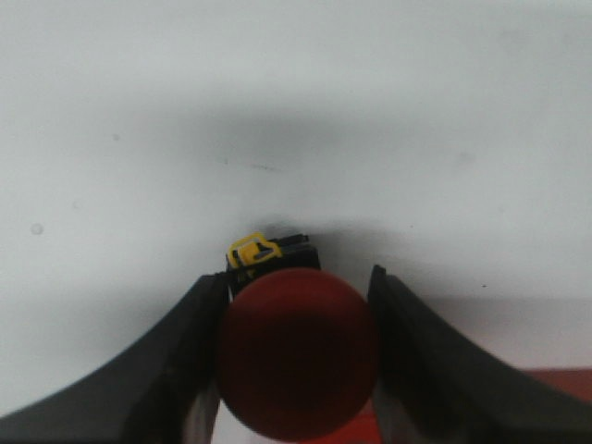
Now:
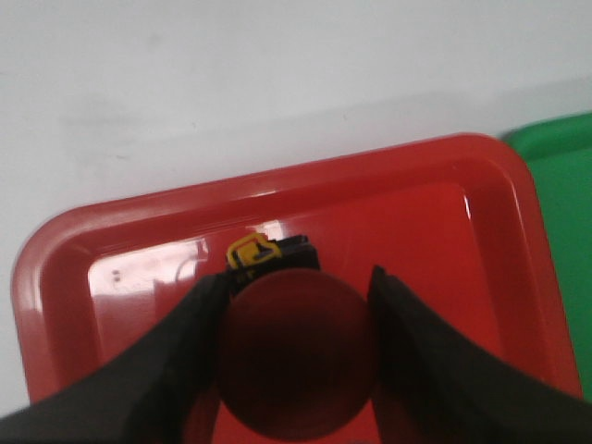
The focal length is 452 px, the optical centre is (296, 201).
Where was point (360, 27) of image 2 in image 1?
out of view
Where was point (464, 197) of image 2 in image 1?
out of view
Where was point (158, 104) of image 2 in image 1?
[453, 241]
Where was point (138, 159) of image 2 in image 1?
hidden
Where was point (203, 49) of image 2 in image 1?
[521, 180]
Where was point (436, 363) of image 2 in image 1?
on the gripper
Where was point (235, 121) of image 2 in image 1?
[539, 284]
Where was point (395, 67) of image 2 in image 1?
out of view
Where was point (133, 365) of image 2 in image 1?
on the gripper
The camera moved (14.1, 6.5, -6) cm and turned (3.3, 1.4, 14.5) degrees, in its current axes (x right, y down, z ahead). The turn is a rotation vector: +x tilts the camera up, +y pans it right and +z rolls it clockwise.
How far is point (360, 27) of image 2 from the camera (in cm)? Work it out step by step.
In image 1: out of view, so can't triangulate
Depth by eye: about 27.4 cm
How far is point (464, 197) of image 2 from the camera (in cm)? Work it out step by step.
In image 1: out of view, so can't triangulate
Depth by eye: about 27.3 cm
